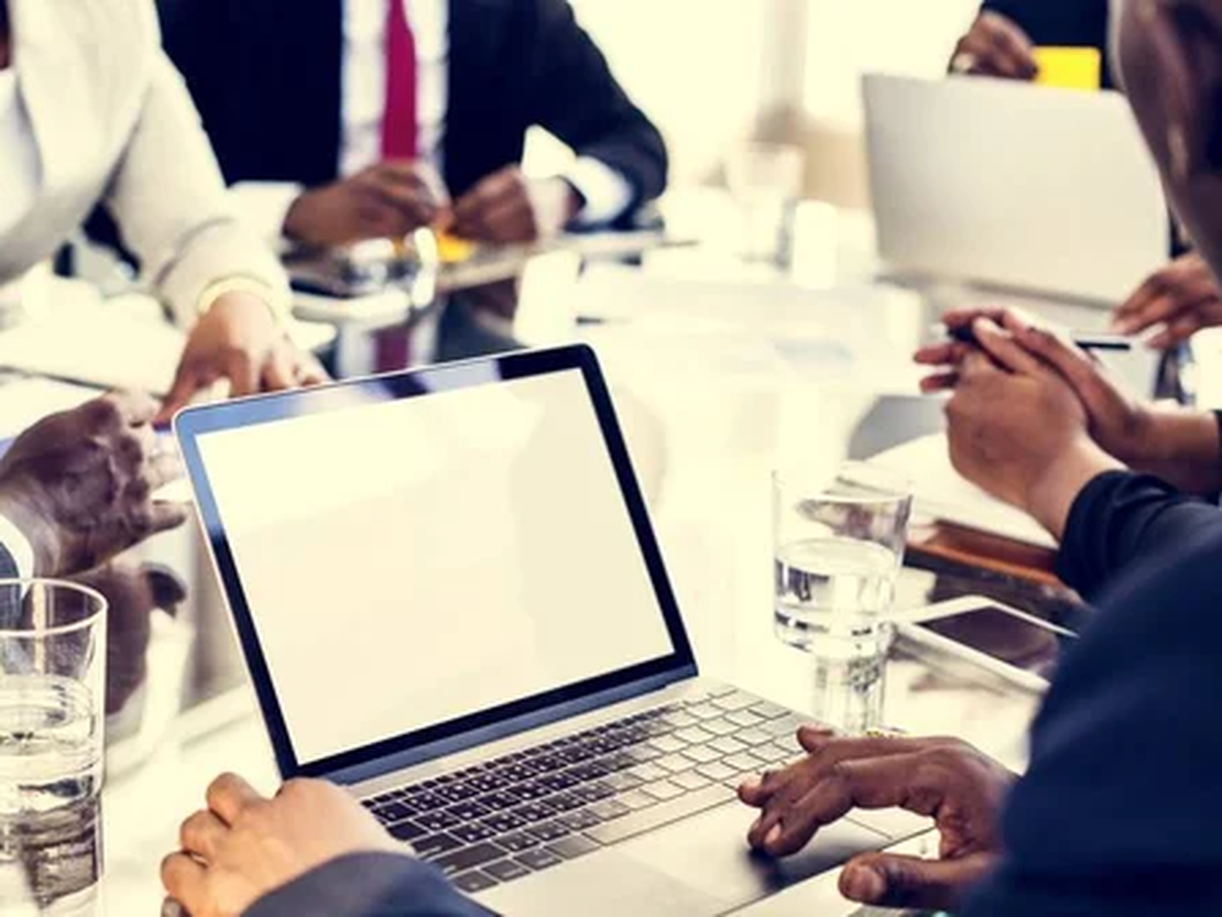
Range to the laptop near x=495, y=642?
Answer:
That's 1.49 metres.
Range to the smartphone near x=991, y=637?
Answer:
That's 1.66 metres.
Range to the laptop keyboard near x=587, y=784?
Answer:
That's 1.44 metres.
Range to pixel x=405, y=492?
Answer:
That's 1.49 metres.
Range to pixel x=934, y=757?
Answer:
That's 1.40 metres.
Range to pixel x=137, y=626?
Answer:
That's 1.63 metres.
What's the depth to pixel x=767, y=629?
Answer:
The depth is 1.65 metres.
